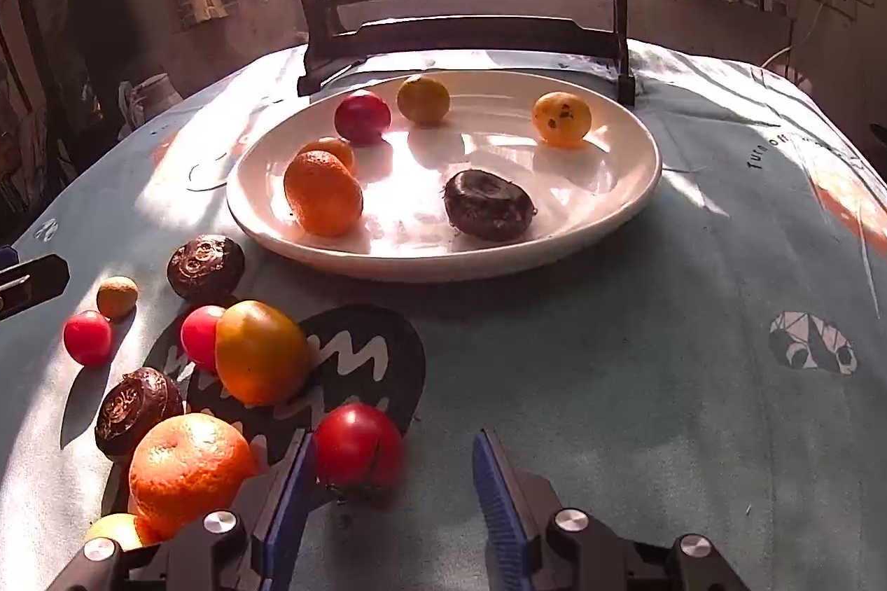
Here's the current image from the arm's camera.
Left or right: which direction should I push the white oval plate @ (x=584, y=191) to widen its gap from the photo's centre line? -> Right
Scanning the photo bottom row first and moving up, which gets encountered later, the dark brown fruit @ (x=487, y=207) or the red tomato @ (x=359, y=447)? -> The dark brown fruit
